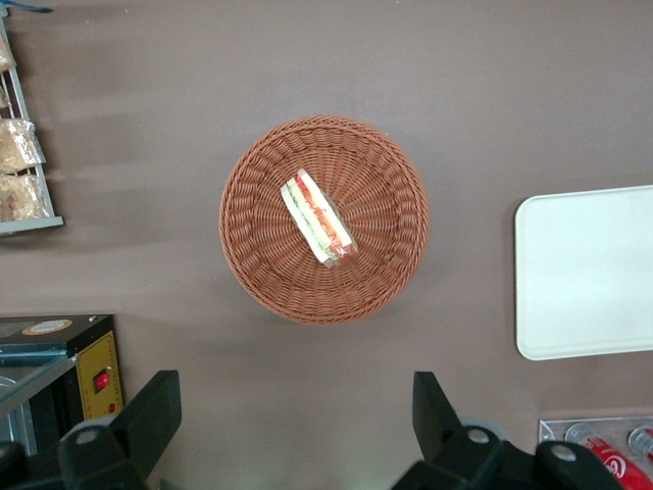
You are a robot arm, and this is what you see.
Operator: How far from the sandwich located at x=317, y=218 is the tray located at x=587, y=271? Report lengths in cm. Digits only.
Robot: 44.4
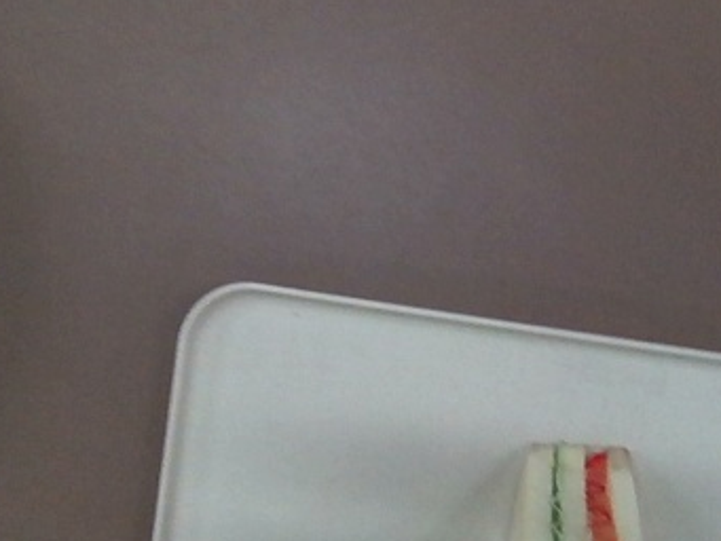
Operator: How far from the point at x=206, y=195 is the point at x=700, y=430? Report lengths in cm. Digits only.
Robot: 26.3
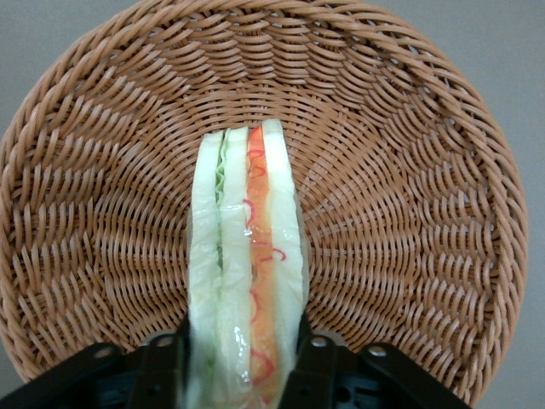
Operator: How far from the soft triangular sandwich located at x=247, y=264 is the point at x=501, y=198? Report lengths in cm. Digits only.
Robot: 13.6
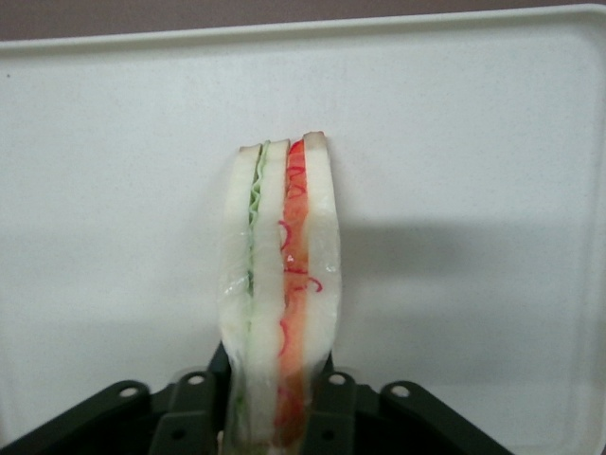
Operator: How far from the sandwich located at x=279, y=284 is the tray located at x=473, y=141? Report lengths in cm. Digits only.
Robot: 13.4
